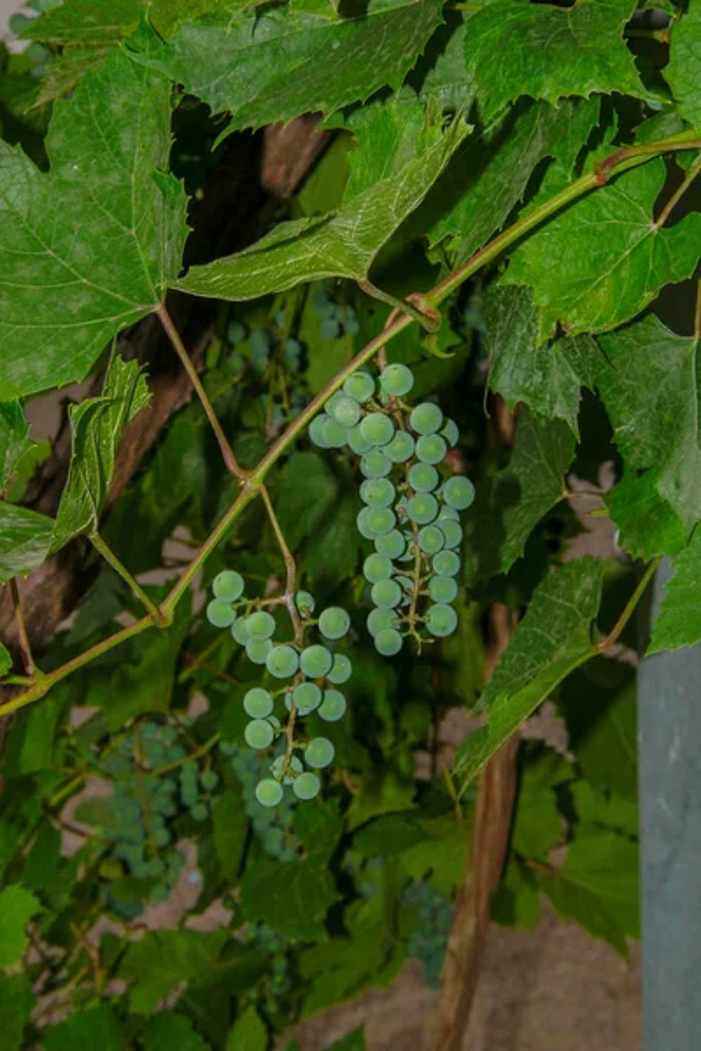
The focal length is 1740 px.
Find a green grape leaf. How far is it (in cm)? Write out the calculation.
Position in the image: (325, 235)
Edge pixels: (184, 291), (465, 134)
Span in pixels = sqrt((465 - 184)^2 + (291 - 134)^2) = 322 px
True span ≈ 10.4 cm
Depth = focal length * true span / span in pixels = 1740 * 10.4 / 322 = 56.2 cm
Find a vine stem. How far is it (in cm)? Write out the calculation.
Position in the image: (200, 391)
Edge pixels: (160, 305), (240, 477)
Span in pixels = sqrt((240 - 160)^2 + (477 - 305)^2) = 190 px
True span ≈ 6.9 cm
Depth = focal length * true span / span in pixels = 1740 * 6.9 / 190 = 63.2 cm
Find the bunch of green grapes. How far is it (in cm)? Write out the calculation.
Position in the image: (402, 501)
Edge pixels: (384, 368), (419, 648)
Span in pixels = sqrt((419 - 384)^2 + (648 - 368)^2) = 282 px
True span ≈ 10.9 cm
Depth = focal length * true span / span in pixels = 1740 * 10.9 / 282 = 67.3 cm
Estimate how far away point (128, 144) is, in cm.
63.5
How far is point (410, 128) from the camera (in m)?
0.58
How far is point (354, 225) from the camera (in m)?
0.56
